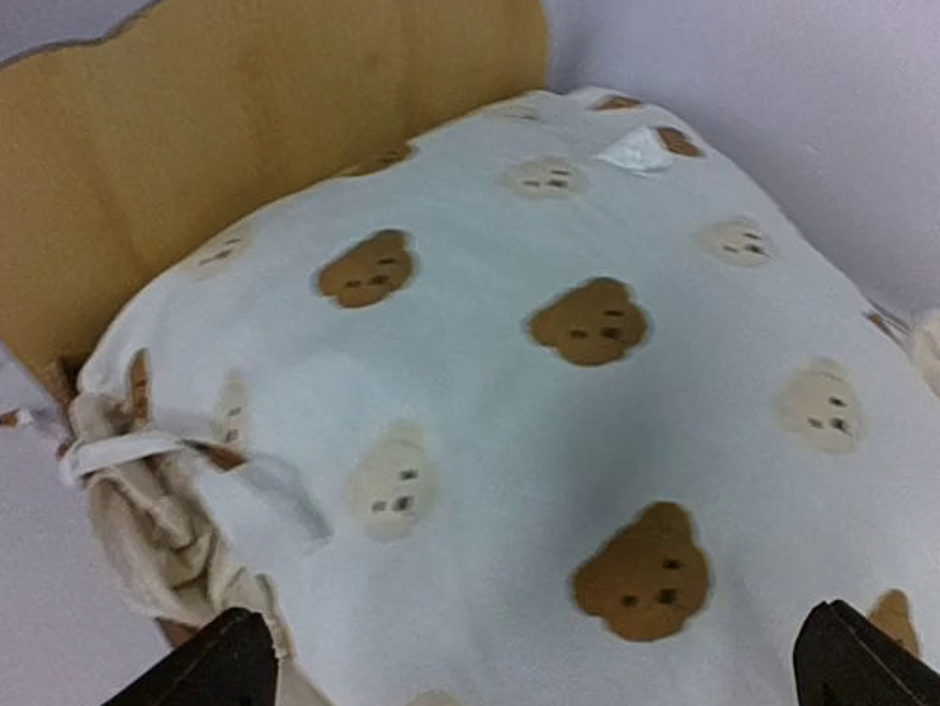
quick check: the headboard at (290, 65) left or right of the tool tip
Left.
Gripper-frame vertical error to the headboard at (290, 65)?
Move 78 millimetres up.
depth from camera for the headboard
The camera is 283 millimetres from the headboard.
